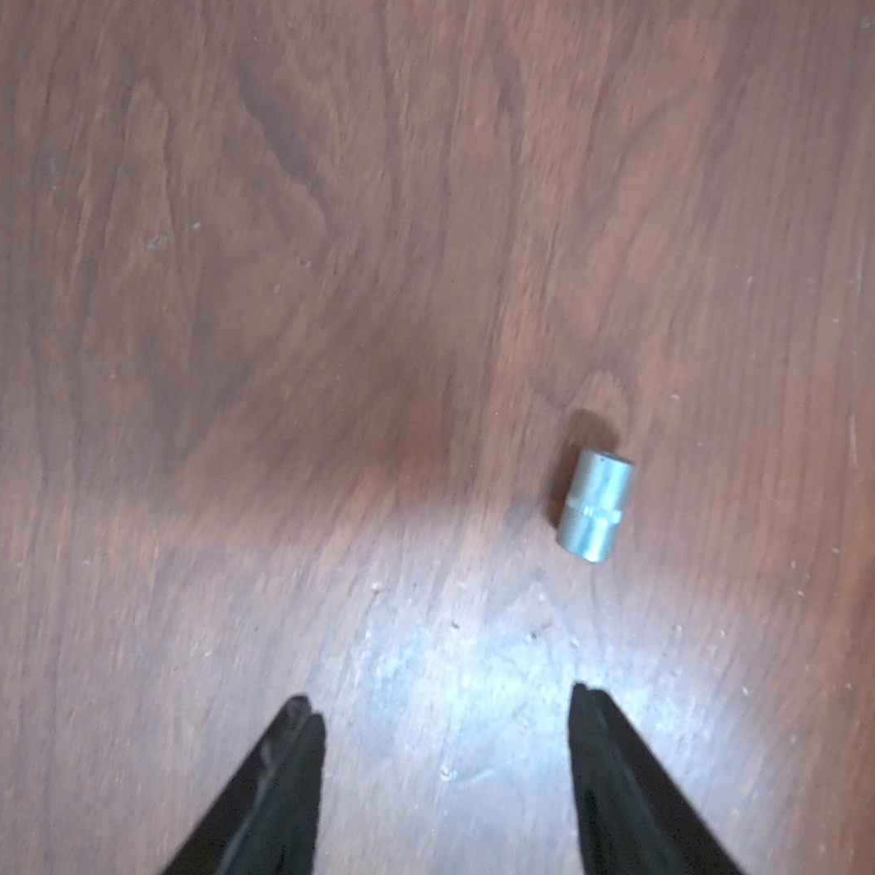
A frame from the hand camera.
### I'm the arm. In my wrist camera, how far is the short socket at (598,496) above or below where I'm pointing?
0.3 in up

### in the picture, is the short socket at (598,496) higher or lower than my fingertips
higher

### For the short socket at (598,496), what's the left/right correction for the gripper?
1.4 in to the right

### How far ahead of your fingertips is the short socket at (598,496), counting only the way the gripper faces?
1.8 in

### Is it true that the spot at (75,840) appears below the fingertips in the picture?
yes

